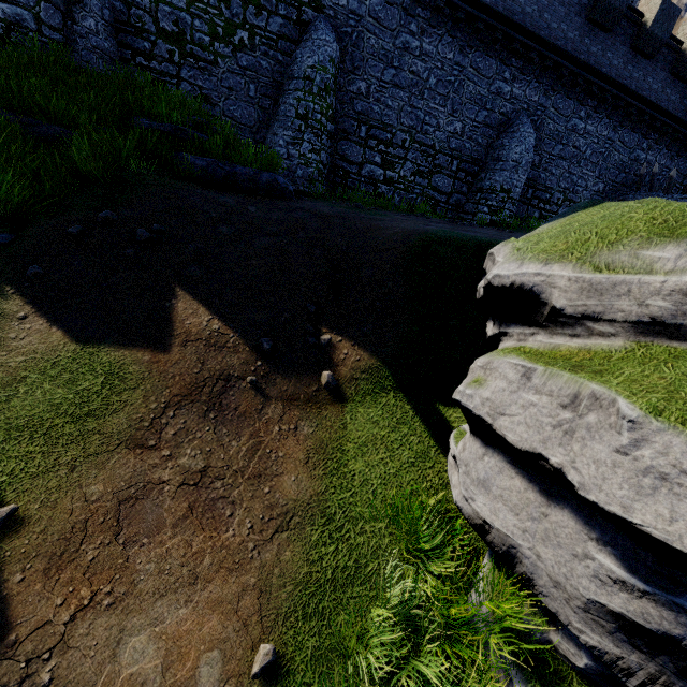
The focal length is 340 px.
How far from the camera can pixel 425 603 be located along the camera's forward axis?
14.7ft

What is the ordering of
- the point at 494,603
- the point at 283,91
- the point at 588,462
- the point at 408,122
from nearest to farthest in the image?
the point at 588,462
the point at 494,603
the point at 283,91
the point at 408,122

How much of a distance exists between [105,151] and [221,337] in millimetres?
5880

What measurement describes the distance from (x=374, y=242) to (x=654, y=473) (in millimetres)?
7165

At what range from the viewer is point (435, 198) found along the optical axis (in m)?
17.6

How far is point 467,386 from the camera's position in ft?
13.2

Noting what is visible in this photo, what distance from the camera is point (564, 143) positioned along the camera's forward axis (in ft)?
59.2

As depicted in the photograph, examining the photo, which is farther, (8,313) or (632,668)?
(8,313)

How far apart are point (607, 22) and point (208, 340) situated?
22.0 meters

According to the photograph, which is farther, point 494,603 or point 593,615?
point 494,603

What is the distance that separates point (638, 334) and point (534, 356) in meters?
0.87

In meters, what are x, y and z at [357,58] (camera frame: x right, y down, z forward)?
(0.60, -11.80, 14.22)

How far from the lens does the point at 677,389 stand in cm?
261

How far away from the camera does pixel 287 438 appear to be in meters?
5.65

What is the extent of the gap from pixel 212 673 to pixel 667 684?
4.05m

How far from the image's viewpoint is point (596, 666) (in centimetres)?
335

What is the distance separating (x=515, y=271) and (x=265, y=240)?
604cm

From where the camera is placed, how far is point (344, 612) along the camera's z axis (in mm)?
4203

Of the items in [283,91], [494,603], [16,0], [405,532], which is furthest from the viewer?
[283,91]

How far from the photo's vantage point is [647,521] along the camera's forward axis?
2.41m

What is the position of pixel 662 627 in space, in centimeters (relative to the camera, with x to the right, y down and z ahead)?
(248, 221, 267)

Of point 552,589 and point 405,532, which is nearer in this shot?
point 552,589

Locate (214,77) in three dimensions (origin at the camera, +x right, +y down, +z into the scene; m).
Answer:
(-5.02, -10.32, 13.34)
